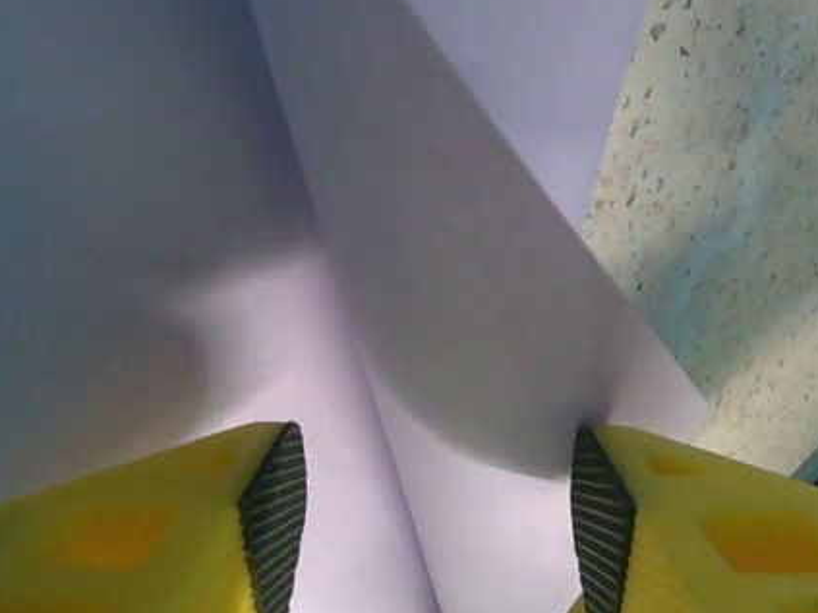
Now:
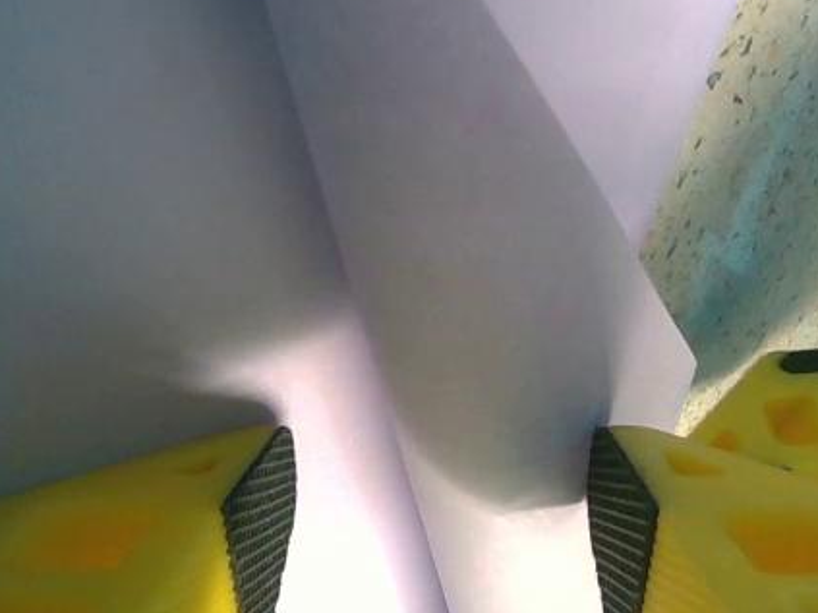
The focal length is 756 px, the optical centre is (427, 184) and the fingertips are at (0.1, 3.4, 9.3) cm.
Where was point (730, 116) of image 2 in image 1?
[678, 68]
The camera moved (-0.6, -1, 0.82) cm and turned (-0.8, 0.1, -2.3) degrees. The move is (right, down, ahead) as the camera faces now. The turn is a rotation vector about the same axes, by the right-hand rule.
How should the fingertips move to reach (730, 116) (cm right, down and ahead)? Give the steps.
Match in image 1: (678, 68)
Lens distortion: small
Without the rotation = (678, 68) rotated by (0.8, -0.1, 2.3) degrees = (682, 67)
Disparity in y = 67 - 116 = -49 px
Pixels from centre = 67 - 184 = -117 px
Depth = (focal length * move down - pixels from centre * move ahead) / disparity = (756 * (-1) - (-117) * 0.82) / (-49) = (-756 - (-95.94)) / (-49) = -660.06 / (-49) = 13.5 cm
Right of the camera = (x - centre x) * depth / focal length = (730 - 427) * 13.5 / 756 = 5.4 cm
Down from the camera = (y - centre y) * depth / focal length = (116 - 184) * 13.5 / 756 = -1.2 cm
From the fingertips = (right, down, depth) - fingertips = (5.4, -1.2, 13.5) - (0.1, 3.4, 9.3) = (5.3, -4.6, 4.2) cm
Between the fingers? no
